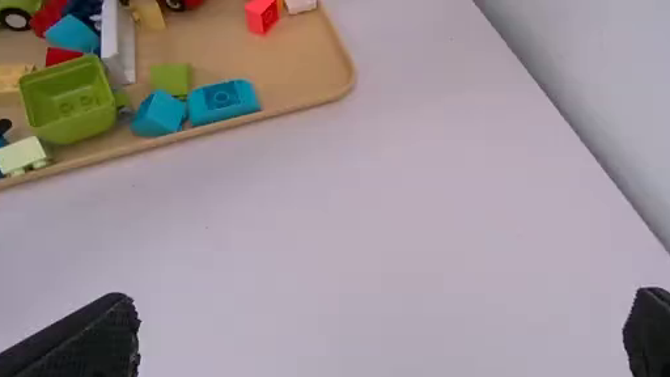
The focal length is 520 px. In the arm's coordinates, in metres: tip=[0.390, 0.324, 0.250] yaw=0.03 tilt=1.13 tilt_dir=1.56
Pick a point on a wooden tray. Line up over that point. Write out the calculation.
Wooden tray: at (300, 67)
Where the gripper would land: below the picture
Offset right in the picture ~ -0.062 m
Offset up in the picture ~ 0.345 m
Picture right, in the arm's axes = (cos(yaw), sin(yaw)) = (cos(0.03), sin(0.03)) = (1.000, 0.030)
Picture up, in the arm's axes = (-sin(yaw), cos(yaw)) = (-0.030, 1.000)
Move = offset right * picture right + offset up * picture up = -0.062 * (1.000, 0.030) + 0.345 * (-0.030, 1.000) = (-0.072, 0.343) m
New position = tip + move = (0.390, 0.324) + (-0.072, 0.343) = (0.318, 0.667) m
Length of the move = sqrt((-0.072)**2 + 0.343**2) = 0.350 m
Lined up before moving (within 0.02 m)? 0.350 >= 0.02, so no
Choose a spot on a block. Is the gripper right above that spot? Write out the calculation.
Block: at (161, 115)
Where the gripper would land: below the picture
Offset right in the picture ~ -0.170 m
Offset up in the picture ~ 0.254 m
Picture right, in the arm's axes = (cos(yaw), sin(yaw)) = (cos(0.03), sin(0.03)) = (1.000, 0.030)
Picture up, in the arm's axes = (-sin(yaw), cos(yaw)) = (-0.030, 1.000)
Move = offset right * picture right + offset up * picture up = -0.170 * (1.000, 0.030) + 0.254 * (-0.030, 1.000) = (-0.178, 0.249) m
New position = tip + move = (0.390, 0.324) + (-0.178, 0.249) = (0.212, 0.573) m
Length of the move = sqrt((-0.178)**2 + 0.249**2) = 0.306 m
Lined up (within 0.02 m)? 0.306 >= 0.02, so no
